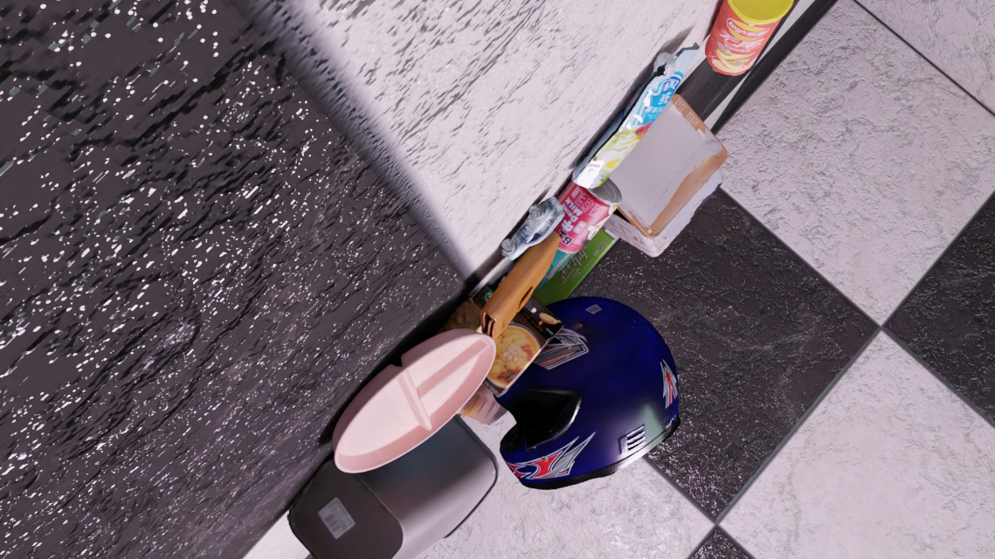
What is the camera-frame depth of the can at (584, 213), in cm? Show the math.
Edge pixels: (613, 182), (559, 250)
True size parallel to the image plane ≈ 10.7 cm
Size in the image = sqrt((613 - 559)^2 + (250 - 182)^2) = 87 px
Focal length ≈ 800 px
Distance = focal length * true size / size in the image = 800 * 10.7 / 87 = 98.4 cm
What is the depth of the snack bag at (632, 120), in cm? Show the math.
Edge pixels: (692, 44), (586, 189)
True size parallel to the image plane ≈ 20.4 cm
Size in the image = sqrt((692 - 586)^2 + (189 - 44)^2) = 180 px
Distance = focal length * true size / size in the image = 800 * 20.4 / 180 = 90.7 cm
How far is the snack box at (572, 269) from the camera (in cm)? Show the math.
Edge pixels: (542, 303), (614, 236)
True size parallel to the image plane ≈ 16.8 cm
Size in the image = sqrt((614 - 542)^2 + (303 - 236)^2) = 98 px
Distance = focal length * true size / size in the image = 800 * 16.8 / 98 = 137.1 cm
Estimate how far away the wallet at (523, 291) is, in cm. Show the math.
Edge pixels: (557, 231), (484, 333)
True size parallel to the image plane ≈ 15.2 cm
Size in the image = sqrt((557 - 484)^2 + (333 - 231)^2) = 125 px
Distance = focal length * true size / size in the image = 800 * 15.2 / 125 = 97.3 cm
